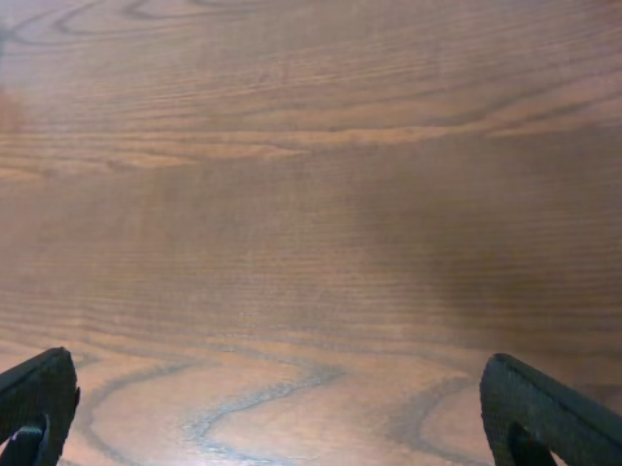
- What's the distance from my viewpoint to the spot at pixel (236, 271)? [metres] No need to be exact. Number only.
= 0.33
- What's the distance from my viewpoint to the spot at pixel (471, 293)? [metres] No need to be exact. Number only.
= 0.29
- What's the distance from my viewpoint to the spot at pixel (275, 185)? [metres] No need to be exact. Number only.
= 0.35
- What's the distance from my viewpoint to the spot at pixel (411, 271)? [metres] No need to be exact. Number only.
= 0.30
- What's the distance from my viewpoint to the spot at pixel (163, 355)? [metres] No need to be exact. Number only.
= 0.31
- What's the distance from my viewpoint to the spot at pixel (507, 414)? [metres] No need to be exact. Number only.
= 0.09
